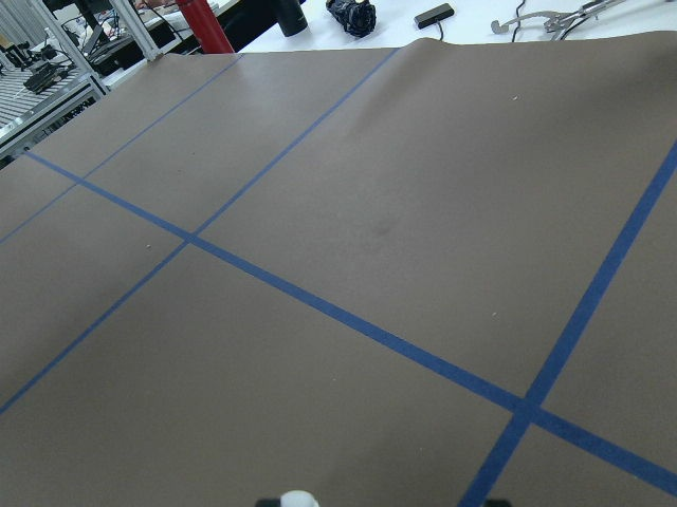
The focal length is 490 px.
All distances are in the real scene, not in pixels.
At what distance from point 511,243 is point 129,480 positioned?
0.325m

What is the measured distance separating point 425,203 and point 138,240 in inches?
14.29

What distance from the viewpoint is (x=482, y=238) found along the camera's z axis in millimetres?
377

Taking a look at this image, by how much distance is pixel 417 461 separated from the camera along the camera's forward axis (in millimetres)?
277

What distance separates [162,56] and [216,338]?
3.429ft

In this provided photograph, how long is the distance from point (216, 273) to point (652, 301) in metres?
0.365

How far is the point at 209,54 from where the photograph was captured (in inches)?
45.94

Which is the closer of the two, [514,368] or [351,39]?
[514,368]

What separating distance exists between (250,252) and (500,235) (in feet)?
0.788

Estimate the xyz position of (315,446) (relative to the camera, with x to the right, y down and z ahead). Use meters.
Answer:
(-0.015, 0.123, 0.308)

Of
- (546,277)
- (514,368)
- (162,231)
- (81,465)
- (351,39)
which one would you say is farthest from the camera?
(351,39)

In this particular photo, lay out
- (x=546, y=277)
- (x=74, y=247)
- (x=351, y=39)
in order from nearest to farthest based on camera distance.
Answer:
(x=546, y=277)
(x=74, y=247)
(x=351, y=39)

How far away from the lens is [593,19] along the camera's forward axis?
0.748 metres

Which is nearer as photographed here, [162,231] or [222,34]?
[162,231]

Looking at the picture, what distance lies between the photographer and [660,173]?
35.2 centimetres

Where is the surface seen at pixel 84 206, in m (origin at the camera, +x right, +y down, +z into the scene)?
(-0.388, -0.069, 0.742)

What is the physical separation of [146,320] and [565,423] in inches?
14.79

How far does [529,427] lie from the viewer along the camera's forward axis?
26.5cm

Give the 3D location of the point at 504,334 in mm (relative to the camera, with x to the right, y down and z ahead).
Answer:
(105, 53, 311)

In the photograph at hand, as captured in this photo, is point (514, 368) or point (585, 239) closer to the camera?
point (514, 368)

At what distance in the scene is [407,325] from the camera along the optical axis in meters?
0.346

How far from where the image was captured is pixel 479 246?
0.372 metres

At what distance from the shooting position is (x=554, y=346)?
0.958ft
